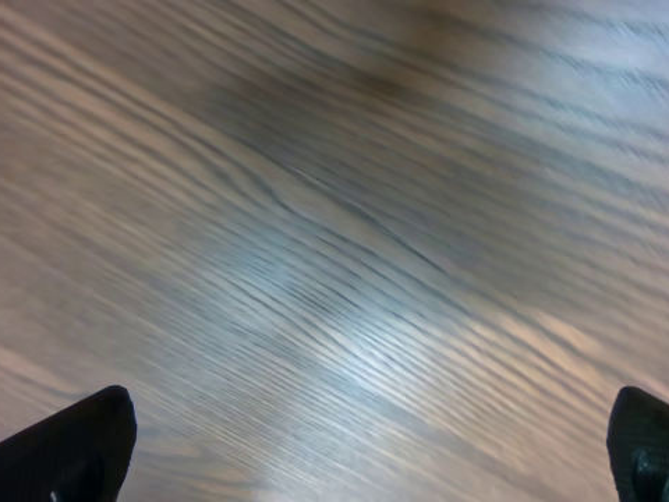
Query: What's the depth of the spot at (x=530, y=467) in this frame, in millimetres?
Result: It's 197 millimetres away.
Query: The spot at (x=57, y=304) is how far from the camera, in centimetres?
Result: 21.6 centimetres.
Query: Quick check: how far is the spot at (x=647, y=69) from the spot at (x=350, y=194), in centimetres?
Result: I'd say 9.8 centimetres.
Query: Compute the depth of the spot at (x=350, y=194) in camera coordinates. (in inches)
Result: 6.4 inches, roughly.
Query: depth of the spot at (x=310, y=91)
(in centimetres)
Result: It's roughly 14.9 centimetres from the lens.
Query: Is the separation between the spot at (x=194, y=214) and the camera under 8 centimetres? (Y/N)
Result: N
